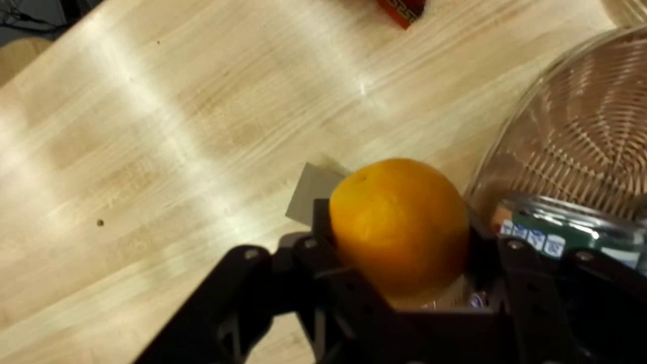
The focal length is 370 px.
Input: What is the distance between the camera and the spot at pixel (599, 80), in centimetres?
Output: 19.6 centimetres
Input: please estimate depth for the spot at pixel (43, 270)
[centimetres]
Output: 35.9 centimetres
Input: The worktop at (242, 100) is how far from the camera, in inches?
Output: 11.1 inches
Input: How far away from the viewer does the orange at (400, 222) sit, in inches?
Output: 4.9 inches
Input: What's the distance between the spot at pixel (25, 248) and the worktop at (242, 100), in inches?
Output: 10.8 inches
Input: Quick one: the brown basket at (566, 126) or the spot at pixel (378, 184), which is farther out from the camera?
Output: The brown basket at (566, 126)
